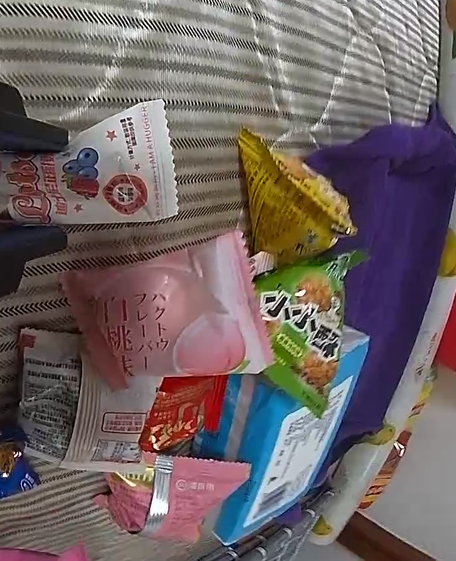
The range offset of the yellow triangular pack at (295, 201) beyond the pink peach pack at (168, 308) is 3.9 centimeters.
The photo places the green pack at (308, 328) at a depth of 18.1 centimeters.
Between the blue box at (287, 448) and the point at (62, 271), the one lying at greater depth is the blue box at (287, 448).
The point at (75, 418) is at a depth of 15.6 centimeters.
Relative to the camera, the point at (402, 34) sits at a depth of 27.8 centimeters.
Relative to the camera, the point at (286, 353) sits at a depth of 17.4 centimeters.
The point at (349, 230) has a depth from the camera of 16.8 centimeters.
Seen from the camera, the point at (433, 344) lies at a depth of 43.4 centimeters.
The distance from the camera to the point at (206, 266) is 13.8 centimeters.
